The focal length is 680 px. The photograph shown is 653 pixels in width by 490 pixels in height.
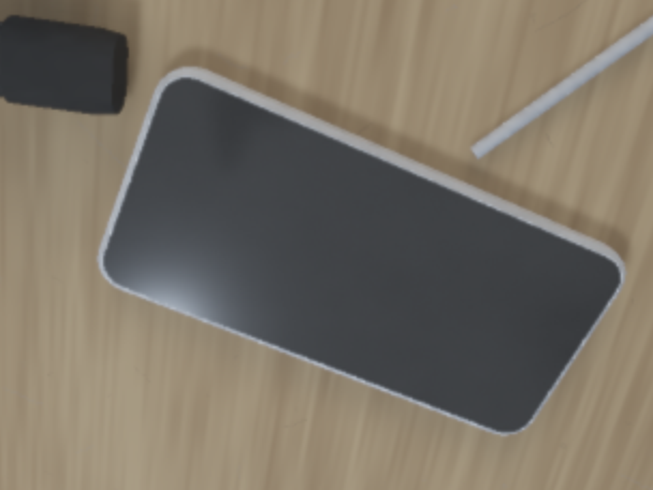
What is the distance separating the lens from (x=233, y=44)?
18.6 cm

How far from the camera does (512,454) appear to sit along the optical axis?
0.239 metres

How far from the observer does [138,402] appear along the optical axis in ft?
0.760

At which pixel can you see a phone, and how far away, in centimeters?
[351,254], 20.1 centimeters

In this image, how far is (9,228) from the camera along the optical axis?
20.7 centimetres

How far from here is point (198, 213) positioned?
19.6 centimetres

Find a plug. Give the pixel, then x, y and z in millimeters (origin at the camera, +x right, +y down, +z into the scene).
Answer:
[39, 63], at (-74, -47, 173)

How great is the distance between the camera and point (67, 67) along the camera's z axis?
0.569 feet

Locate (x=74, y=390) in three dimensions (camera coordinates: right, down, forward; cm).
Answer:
(-8.5, 4.8, 23.0)

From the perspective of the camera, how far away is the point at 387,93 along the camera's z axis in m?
0.191

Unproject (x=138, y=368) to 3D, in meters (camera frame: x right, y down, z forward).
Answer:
(-0.062, 0.040, 0.226)

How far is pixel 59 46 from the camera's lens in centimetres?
17.2
